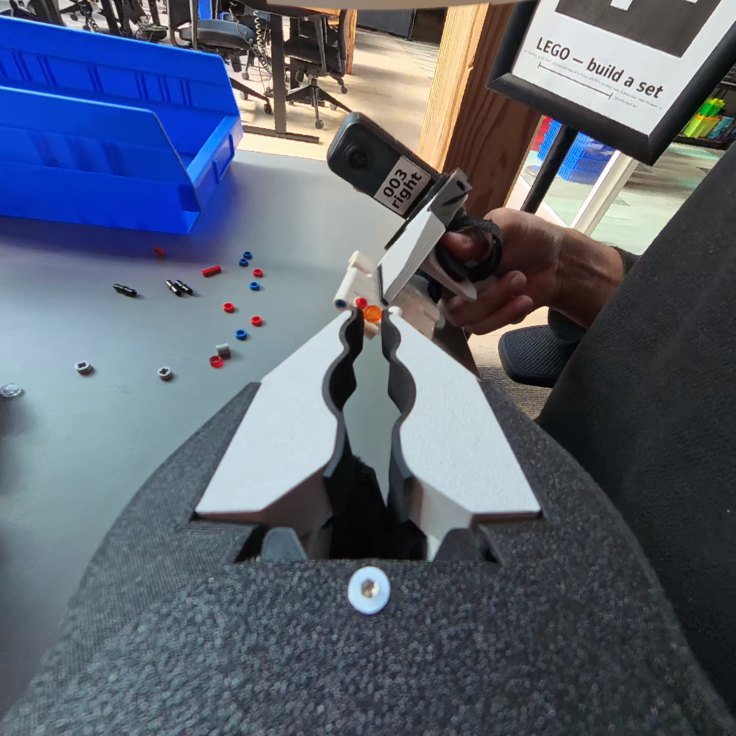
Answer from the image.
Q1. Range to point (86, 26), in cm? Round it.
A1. approximately 313 cm

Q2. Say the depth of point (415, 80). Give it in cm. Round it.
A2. approximately 423 cm

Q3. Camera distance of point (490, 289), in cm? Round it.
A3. approximately 24 cm

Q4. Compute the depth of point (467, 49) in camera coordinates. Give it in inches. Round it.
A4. approximately 20 in

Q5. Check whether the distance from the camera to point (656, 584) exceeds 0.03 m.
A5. yes

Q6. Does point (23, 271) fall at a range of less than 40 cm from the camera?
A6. yes

